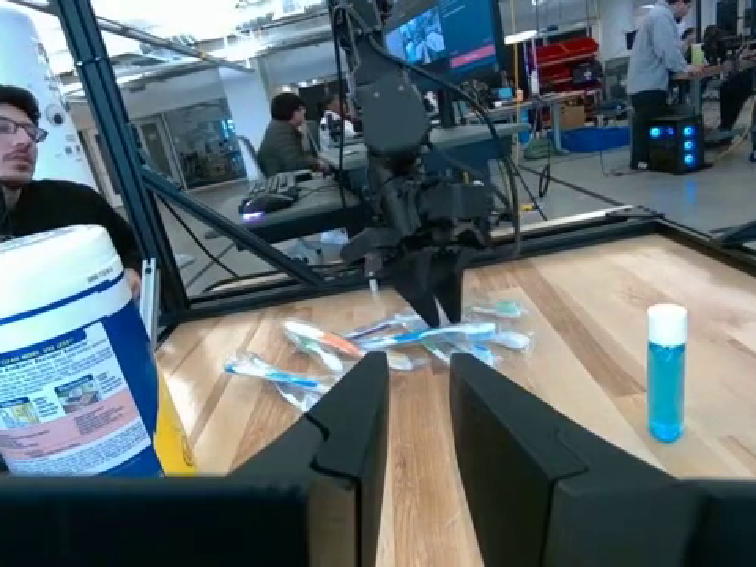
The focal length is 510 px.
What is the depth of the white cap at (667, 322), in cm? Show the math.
Physical size ≈ 2.6 cm
Edges: (667, 304), (667, 345)
Size in the image = 345 - 304 = 41 px
Depth = focal length × physical size / size in the image = 510 × 2.6 / 41 = 32.3 cm
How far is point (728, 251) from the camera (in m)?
0.58
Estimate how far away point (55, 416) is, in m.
0.30
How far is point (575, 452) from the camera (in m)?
0.06
